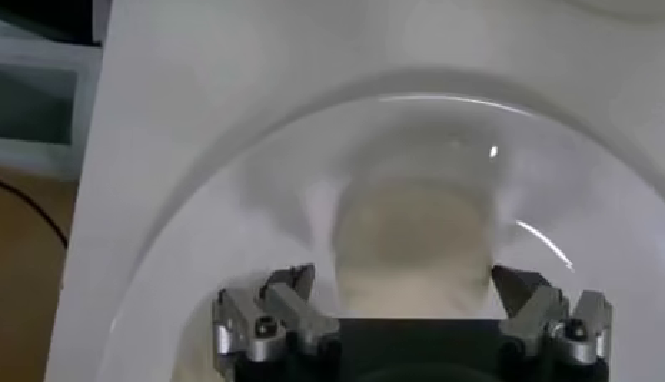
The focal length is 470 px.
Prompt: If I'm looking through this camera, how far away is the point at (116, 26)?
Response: Depth: 0.276 m.

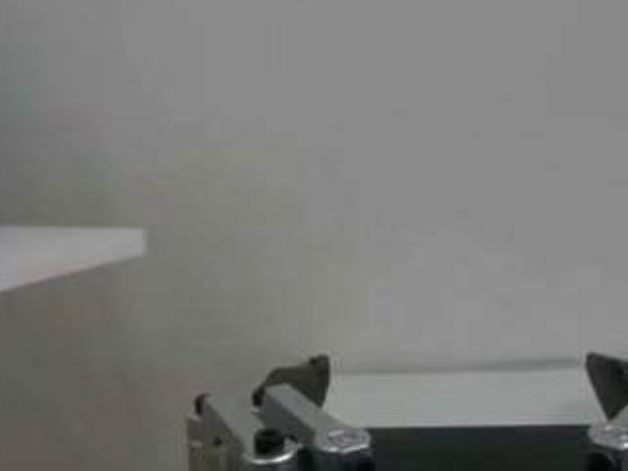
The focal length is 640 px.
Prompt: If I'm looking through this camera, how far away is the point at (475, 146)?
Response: Depth: 0.669 m.

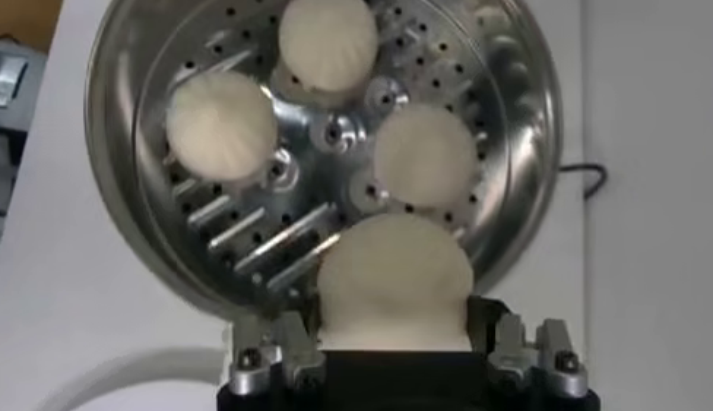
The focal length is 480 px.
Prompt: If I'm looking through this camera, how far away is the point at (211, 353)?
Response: Depth: 0.463 m.

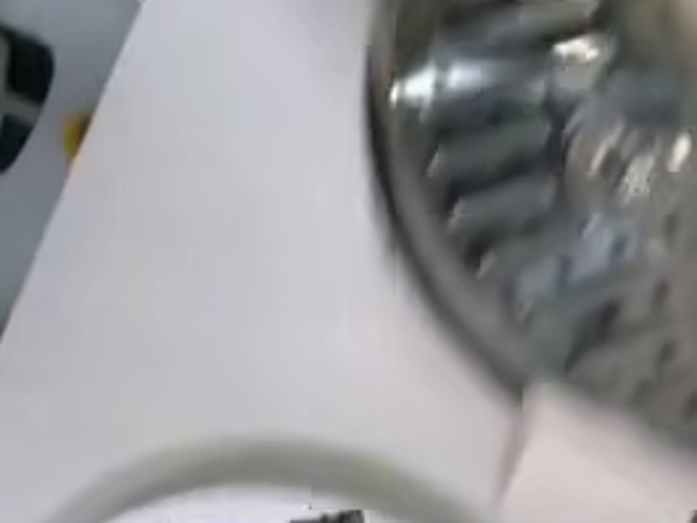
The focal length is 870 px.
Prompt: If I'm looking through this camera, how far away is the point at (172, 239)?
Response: Depth: 0.493 m.

